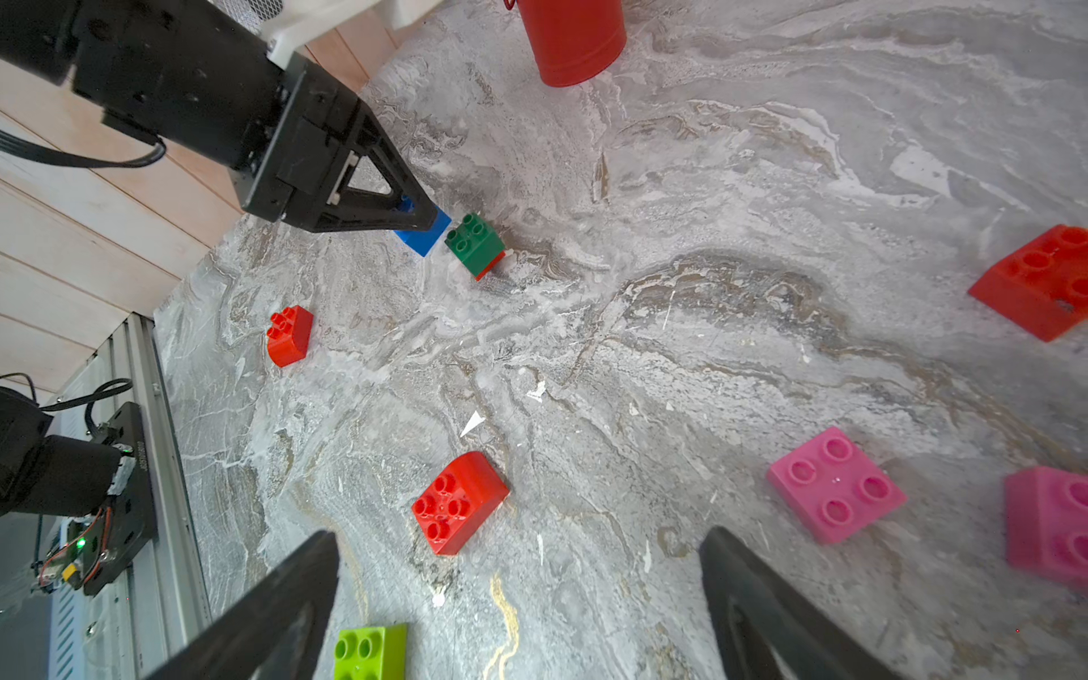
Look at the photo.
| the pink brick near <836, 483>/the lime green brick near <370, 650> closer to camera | pink brick |
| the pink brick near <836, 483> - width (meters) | 0.04 |
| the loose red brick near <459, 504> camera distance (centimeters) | 21 |
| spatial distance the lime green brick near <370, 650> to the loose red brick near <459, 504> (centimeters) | 8 |
